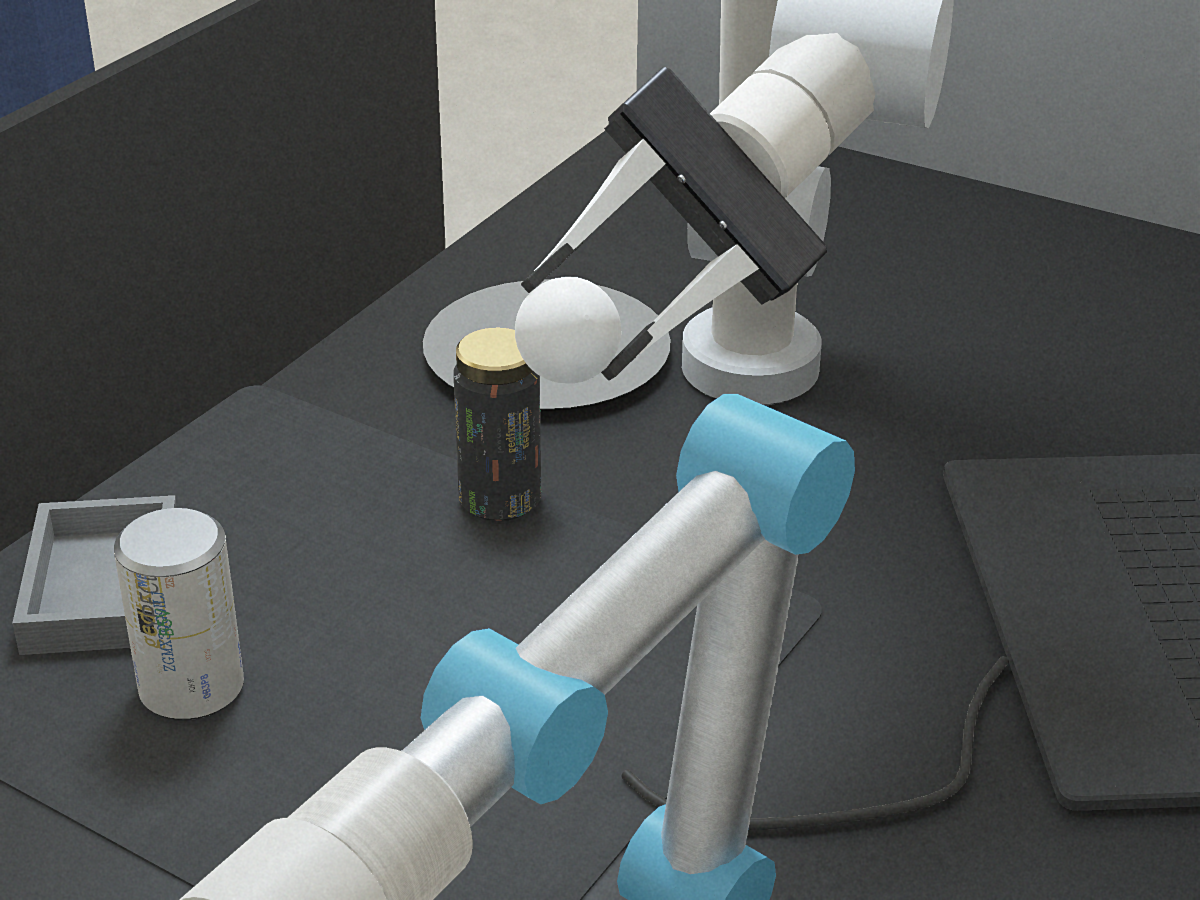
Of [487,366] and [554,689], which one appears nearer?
[554,689]

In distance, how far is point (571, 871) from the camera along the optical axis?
3.546 feet

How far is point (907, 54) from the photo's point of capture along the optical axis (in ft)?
3.48

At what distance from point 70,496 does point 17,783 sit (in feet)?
2.19

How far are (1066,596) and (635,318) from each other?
0.46 metres

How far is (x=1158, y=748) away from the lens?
3.784ft

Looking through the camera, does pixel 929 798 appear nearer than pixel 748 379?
Yes

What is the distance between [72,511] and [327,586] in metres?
0.19

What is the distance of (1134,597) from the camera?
1.27 meters

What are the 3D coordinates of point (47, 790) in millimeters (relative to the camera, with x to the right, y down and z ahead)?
(-331, 204, 1131)

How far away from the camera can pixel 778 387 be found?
1475 mm

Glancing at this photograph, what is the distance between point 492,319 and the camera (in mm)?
1579

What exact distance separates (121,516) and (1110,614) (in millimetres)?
683

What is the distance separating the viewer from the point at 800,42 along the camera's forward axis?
42.19 inches

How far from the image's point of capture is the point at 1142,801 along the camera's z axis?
1.12m

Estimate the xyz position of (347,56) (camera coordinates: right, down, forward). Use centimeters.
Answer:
(-26.1, -40.6, 195.1)
